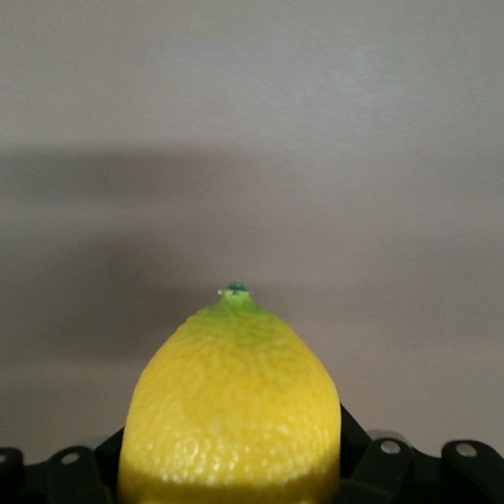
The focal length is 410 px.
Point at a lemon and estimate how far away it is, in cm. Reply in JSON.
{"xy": [234, 417], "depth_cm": 9.3}
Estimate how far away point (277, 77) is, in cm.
23.9
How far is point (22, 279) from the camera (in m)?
0.26
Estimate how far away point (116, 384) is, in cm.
28.9
